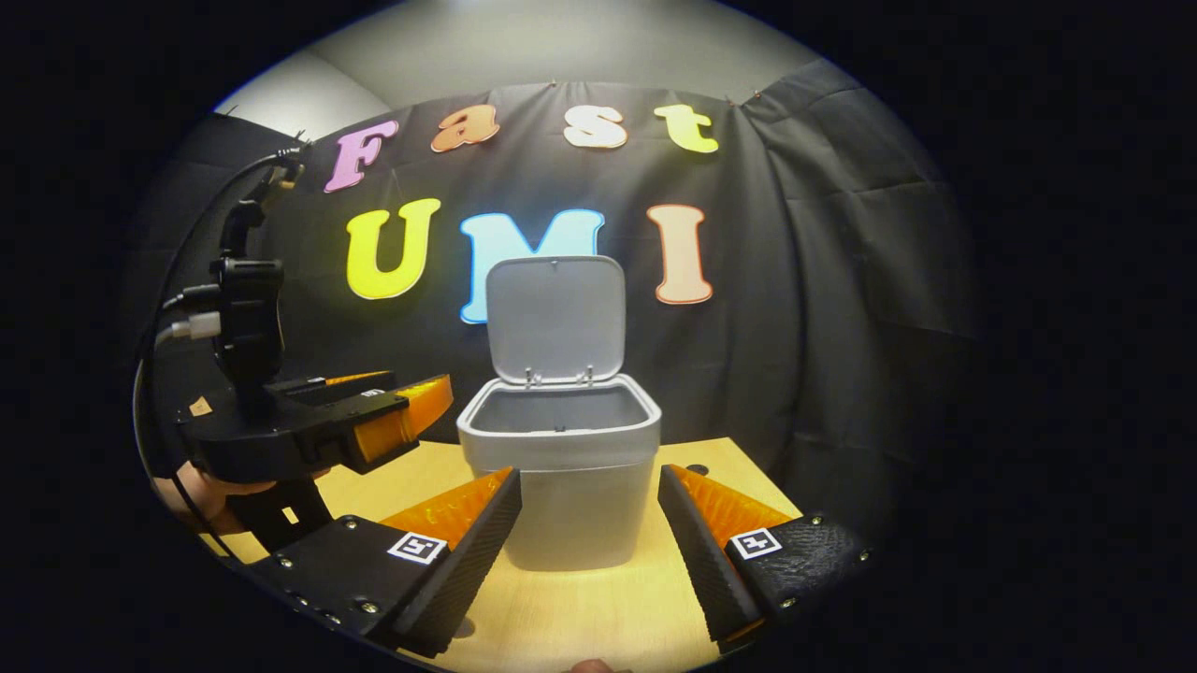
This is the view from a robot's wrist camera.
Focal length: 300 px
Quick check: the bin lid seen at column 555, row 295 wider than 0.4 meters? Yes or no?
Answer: No.
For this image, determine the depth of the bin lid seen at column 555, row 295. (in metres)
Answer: 0.409 meters.
